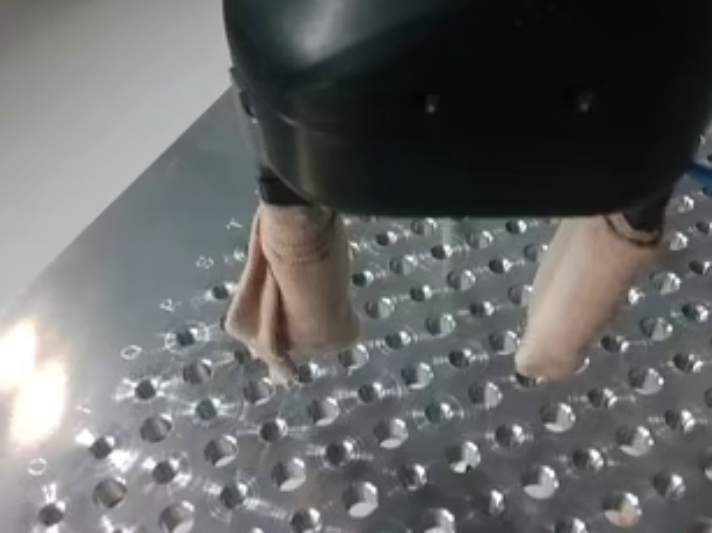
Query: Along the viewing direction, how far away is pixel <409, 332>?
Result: 21.1 cm.
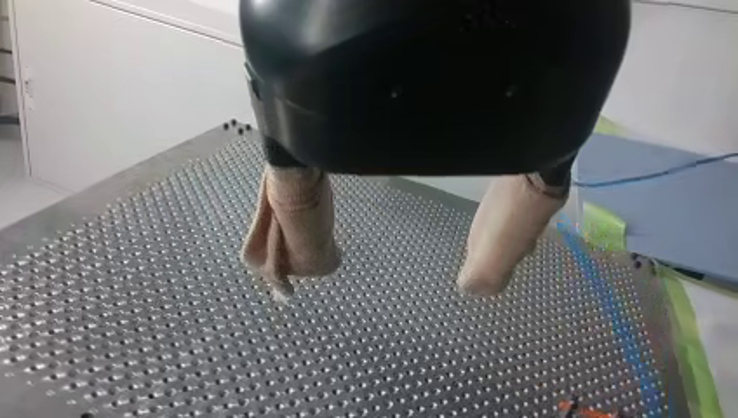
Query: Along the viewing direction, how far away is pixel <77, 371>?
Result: 45.7 cm.
